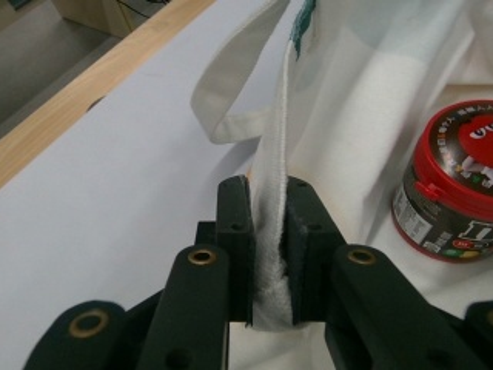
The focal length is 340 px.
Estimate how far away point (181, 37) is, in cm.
38.5
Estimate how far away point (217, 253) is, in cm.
7.5
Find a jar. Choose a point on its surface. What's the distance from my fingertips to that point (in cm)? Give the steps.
Where the fingertips would meet: pixel (257, 206), depth ≈ 11.4 cm
Jar: pixel (475, 181), depth ≈ 15.0 cm
Ahead = object depth - fingertip depth = 15.0 - 11.4 = 3.6 cm
Right of the fingertips ≈ 10.2 cm
Down from the fingertips ≈ -0.9 cm
Distance = √(ahead² + right² + down²) = √(3.6² + 10.2² + (-0.9)²) = 10.9 cm
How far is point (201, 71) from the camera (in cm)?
34.6
